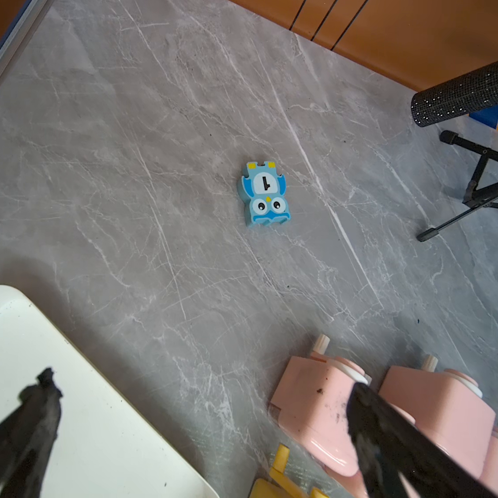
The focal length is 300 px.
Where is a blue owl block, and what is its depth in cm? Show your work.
Position in the image: (261, 187)
Opposite edges: (258, 163), (267, 224)
Size in pixels = √((267 − 258)² + (224 − 163)²) = 62 px
Actual size ≈ 6.9 cm
Depth = focal length × actual size / size in pixels = 300 × 6.9 / 62 = 33.4 cm
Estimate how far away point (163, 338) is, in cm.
29.6
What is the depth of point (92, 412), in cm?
26.6
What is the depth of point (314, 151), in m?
0.39
